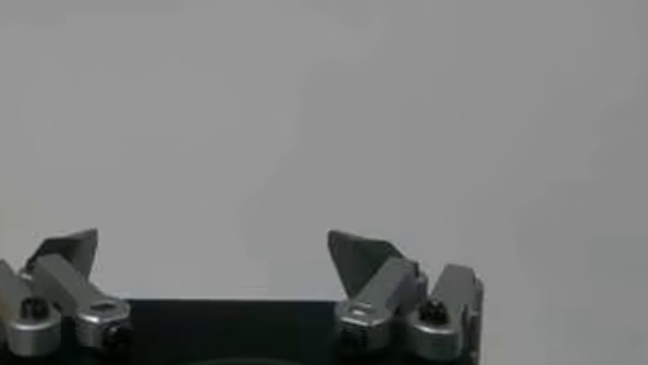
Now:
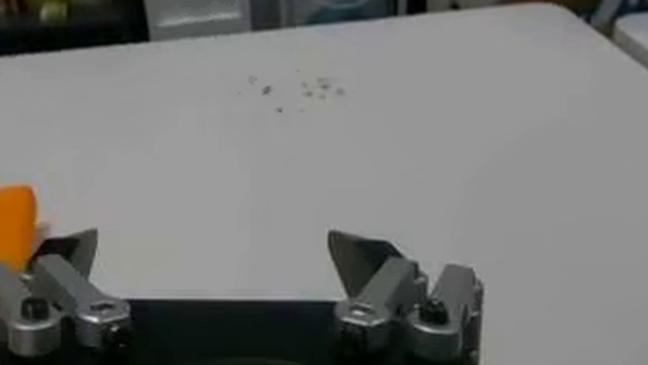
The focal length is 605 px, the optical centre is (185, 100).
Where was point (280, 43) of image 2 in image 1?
out of view
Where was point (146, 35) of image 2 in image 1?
out of view
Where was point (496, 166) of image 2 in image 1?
[625, 27]
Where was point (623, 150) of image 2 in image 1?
out of view
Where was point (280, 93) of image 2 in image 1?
out of view
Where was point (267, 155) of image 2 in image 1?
[353, 29]
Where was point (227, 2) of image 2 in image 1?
out of view
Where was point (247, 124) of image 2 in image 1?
out of view
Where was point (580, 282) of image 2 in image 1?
out of view
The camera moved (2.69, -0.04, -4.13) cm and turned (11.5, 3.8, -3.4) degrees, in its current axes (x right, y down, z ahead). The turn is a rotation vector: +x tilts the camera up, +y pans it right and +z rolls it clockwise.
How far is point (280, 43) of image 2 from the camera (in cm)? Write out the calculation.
In image 1: out of view, so can't triangulate
Estimated depth ≈ 68.7 cm
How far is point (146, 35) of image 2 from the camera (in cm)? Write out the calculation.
In image 1: out of view, so can't triangulate
Estimated depth ≈ 186.3 cm
